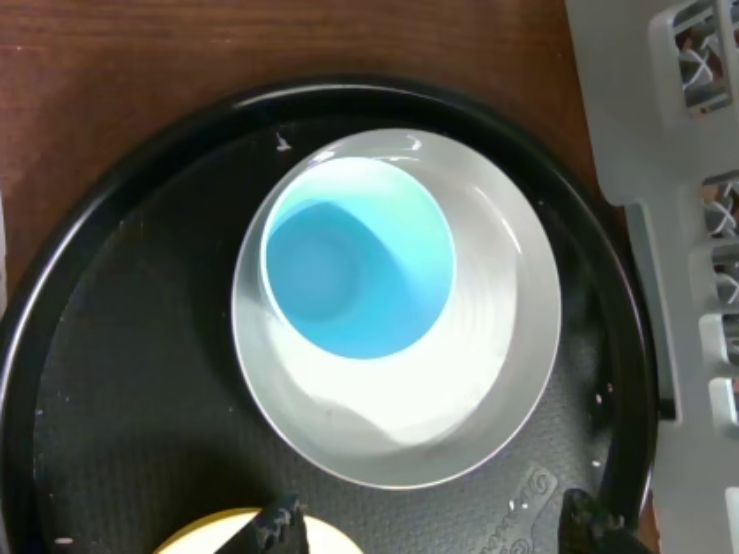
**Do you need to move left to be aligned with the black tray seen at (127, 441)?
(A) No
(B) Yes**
B

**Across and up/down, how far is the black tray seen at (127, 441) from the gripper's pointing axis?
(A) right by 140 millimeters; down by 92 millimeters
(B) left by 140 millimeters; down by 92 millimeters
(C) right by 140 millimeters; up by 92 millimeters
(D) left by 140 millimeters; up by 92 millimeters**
B

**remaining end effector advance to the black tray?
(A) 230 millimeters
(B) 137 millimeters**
B

